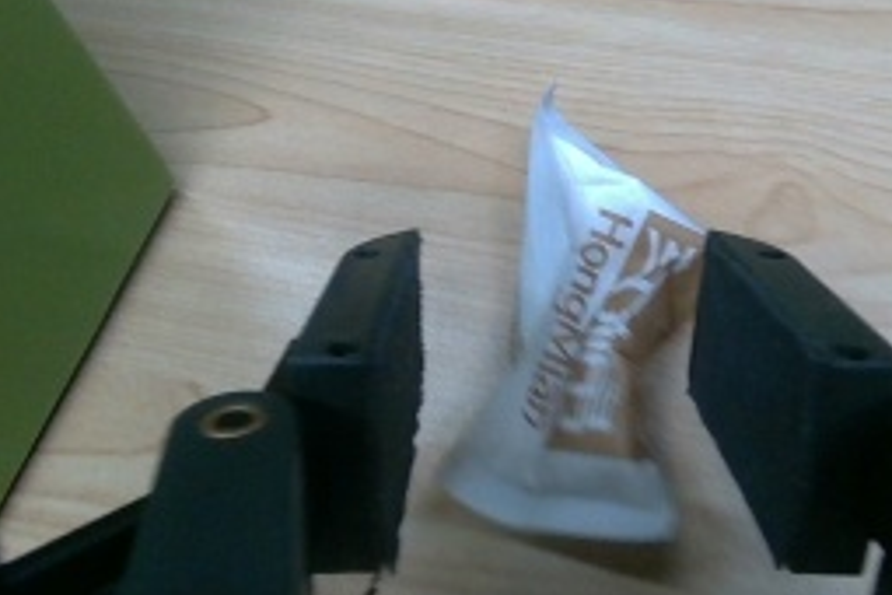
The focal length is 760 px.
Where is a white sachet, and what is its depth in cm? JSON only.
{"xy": [596, 344], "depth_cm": 9.7}
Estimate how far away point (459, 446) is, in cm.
10.6
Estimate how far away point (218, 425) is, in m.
0.069
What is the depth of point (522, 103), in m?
0.160
